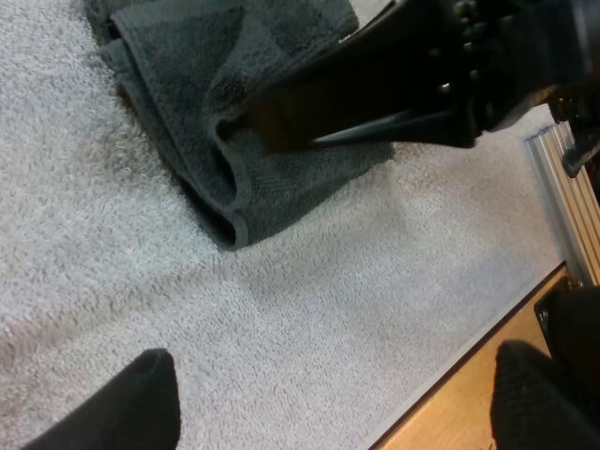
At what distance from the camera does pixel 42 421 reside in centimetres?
23.1

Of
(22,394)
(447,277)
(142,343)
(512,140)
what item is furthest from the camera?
(512,140)

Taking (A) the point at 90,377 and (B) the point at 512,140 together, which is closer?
(A) the point at 90,377

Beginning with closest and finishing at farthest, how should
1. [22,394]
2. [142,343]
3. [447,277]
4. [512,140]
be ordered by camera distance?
[22,394]
[142,343]
[447,277]
[512,140]

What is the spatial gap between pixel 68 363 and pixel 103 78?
0.14m

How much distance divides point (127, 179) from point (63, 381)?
96 mm

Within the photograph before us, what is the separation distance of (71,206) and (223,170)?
76 millimetres

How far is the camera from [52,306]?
24.2 centimetres

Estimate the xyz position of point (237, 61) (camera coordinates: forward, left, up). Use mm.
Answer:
(293, 38, 89)

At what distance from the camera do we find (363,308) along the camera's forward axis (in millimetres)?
365

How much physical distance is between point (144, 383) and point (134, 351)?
0.19m

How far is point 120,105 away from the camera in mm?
281

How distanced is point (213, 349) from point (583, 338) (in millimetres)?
344

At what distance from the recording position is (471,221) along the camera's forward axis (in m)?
0.47

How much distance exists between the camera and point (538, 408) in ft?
0.28

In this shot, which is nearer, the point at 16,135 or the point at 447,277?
the point at 16,135

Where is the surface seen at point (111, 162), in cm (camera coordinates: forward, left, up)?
(27.2, 9.5, 3.5)

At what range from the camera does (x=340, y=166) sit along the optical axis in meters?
0.33

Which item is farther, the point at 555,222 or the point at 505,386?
the point at 555,222

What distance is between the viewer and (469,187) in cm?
47.4

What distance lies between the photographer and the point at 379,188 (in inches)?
15.68

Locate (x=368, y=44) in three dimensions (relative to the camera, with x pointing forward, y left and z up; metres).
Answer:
(0.185, -0.018, 0.062)

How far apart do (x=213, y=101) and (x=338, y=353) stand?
16.3 cm
